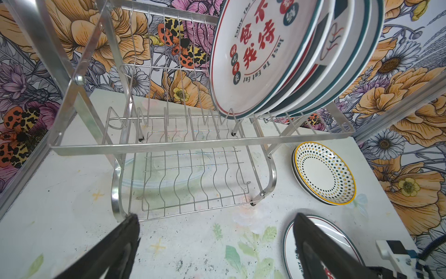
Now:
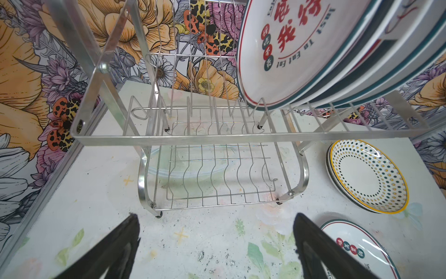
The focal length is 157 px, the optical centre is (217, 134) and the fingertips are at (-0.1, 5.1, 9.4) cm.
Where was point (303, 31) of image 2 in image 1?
[262, 53]
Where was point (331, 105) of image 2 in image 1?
[287, 114]
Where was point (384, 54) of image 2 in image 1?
[319, 76]
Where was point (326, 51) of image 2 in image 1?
[278, 72]
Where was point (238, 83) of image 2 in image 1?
[211, 93]
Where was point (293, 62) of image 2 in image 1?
[256, 78]
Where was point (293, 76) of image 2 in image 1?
[256, 90]
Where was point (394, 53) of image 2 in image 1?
[325, 76]
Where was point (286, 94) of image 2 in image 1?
[251, 105]
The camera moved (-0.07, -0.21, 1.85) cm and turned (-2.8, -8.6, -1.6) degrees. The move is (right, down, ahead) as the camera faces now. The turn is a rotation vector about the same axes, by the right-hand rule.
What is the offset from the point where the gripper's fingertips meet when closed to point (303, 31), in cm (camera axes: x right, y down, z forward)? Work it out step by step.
Match in image 1: (262, 53)
Lens distortion: small
Without the rotation = (262, 53) rotated by (2.8, 8.6, 1.6) degrees = (293, 40)
Disparity in x = 293 − 303 = -10 px
Pixels from centre = 293 − 217 = 76 px
Depth = (focal length × move right − pixels from centre × move ahead) / disparity = (157 × (-0.07) − 76 × 1.85) / (-10) = (-10.99 − 140.6) / (-10) = -151.59 / (-10) = 15.2 cm
Right of the camera ≈ 8.4 cm
Down from the camera ≈ -9.4 cm
From the fingertips = (right, down, depth) − fingertips = (8.4, -9.4, 15.2) − (-0.1, 5.1, 9.4) = (8.5, -14.5, 5.8) cm
Between the fingers? no
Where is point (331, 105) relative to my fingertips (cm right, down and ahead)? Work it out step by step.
Match in image 1: (287, 114)
Lens distortion: small
Without the rotation = (287, 114) rotated by (2.8, 8.6, 1.6) degrees = (319, 107)
Disparity in x = 319 − 331 = -12 px
Pixels from centre = 319 − 217 = 102 px
Depth = (focal length × move right − pixels from centre × move ahead) / disparity = (157 × (-0.07) − 102 × 1.85) / (-12) = (-10.99 − 188.7) / (-12) = -199.69 / (-12) = 16.6 cm
Right of the camera ≈ 12.1 cm
Down from the camera ≈ -2.9 cm
From the fingertips = (right, down, depth) − fingertips = (12.1, -2.9, 16.6) − (-0.1, 5.1, 9.4) = (12.2, -8.0, 7.2) cm
Between the fingers? no
